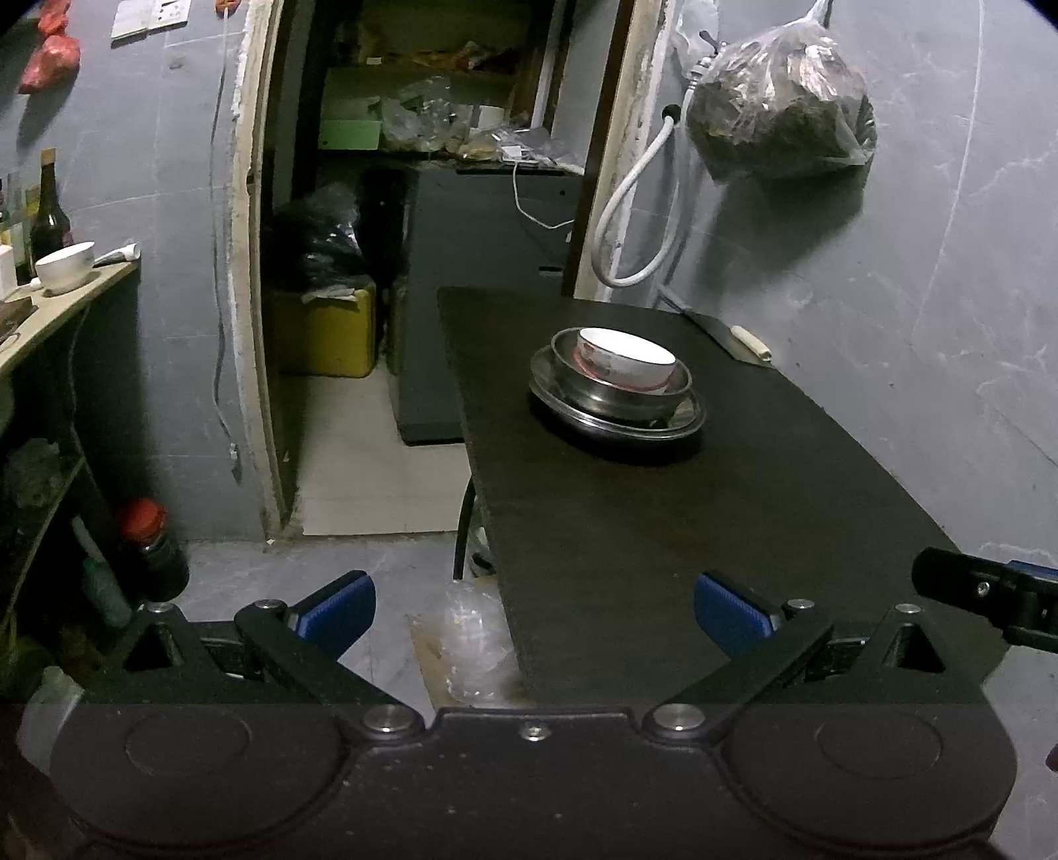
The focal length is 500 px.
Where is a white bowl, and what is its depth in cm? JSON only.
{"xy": [622, 359], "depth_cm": 38.6}
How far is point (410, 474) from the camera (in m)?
1.51
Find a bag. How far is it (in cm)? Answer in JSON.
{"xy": [780, 106], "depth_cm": 44.7}
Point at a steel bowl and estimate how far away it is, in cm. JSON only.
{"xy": [600, 398], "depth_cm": 39.4}
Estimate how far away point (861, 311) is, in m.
0.52
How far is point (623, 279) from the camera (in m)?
0.93
